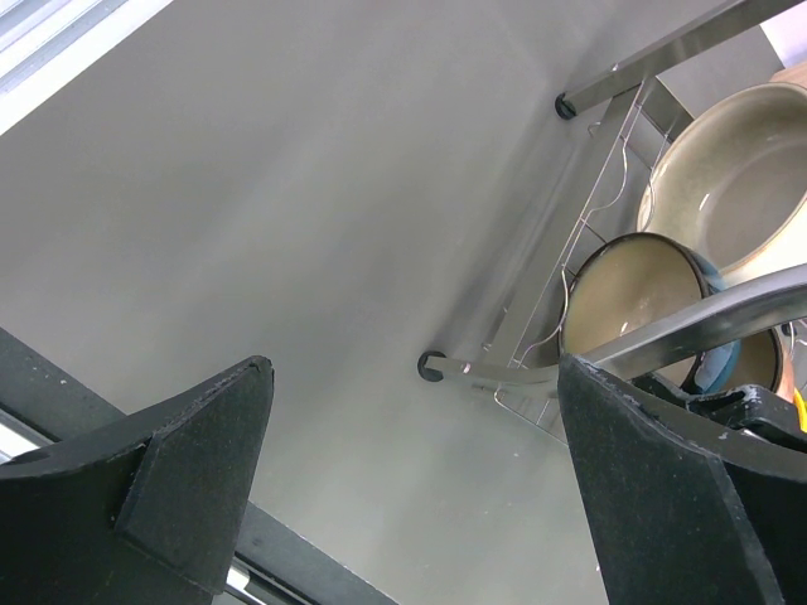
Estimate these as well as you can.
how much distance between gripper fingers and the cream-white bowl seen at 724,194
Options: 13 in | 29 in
13 in
